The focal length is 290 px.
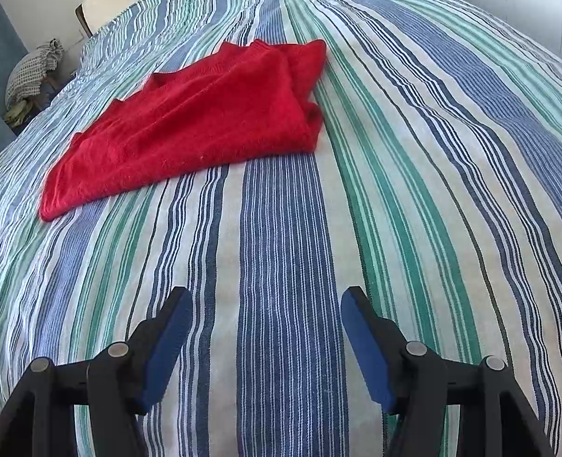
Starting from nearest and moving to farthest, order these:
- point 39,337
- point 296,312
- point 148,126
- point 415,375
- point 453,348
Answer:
point 415,375 < point 453,348 < point 296,312 < point 39,337 < point 148,126

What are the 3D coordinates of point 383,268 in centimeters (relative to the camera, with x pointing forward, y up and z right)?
(14.8, -2.2, 5.5)

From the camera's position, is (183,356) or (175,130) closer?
(183,356)

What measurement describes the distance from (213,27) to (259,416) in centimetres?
85.2

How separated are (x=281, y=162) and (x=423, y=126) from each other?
0.113 metres

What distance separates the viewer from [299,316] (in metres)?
0.144

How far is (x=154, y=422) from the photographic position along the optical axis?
0.127 metres

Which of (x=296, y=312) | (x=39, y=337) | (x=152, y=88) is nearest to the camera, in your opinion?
(x=296, y=312)

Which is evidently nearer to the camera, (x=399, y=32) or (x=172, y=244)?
(x=172, y=244)

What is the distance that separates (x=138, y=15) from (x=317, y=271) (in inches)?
64.12

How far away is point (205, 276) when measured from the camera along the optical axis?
0.564 ft

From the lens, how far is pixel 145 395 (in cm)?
6.2

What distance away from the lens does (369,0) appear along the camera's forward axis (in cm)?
39.6

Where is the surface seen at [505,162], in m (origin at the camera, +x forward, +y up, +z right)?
(0.148, 0.042, 0.152)

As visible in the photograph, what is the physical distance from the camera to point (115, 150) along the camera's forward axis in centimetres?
26.6

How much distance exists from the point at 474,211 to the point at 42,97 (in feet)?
8.222

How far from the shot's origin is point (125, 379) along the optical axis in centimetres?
6.4

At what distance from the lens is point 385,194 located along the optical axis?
0.569ft

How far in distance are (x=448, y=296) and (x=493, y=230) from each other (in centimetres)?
5.0

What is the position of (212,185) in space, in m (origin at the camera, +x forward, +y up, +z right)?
(0.217, 0.033, -0.052)

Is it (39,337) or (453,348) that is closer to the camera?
(453,348)

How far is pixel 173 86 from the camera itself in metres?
0.354
